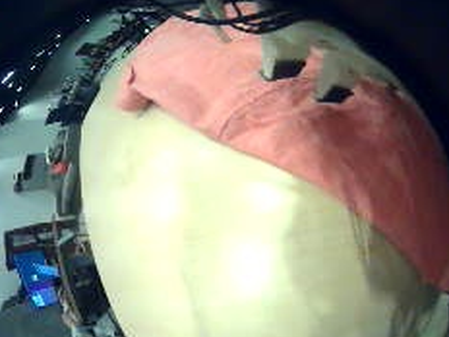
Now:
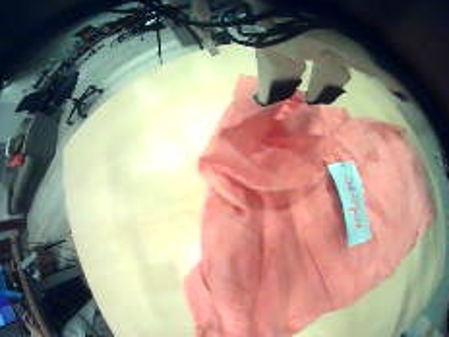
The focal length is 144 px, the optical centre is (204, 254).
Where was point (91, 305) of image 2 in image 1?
hidden
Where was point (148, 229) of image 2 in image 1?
[117, 134]
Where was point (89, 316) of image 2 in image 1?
hidden
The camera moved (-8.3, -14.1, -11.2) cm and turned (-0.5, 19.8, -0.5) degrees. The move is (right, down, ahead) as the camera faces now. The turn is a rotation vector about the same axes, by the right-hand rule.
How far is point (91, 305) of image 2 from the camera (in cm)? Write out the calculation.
In image 1: hidden, so can't triangulate
Depth: about 80.8 cm
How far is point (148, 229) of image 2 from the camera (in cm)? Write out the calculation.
In image 1: (117, 134)
Lens distortion: too large to triangulate
Depth: about 20.9 cm
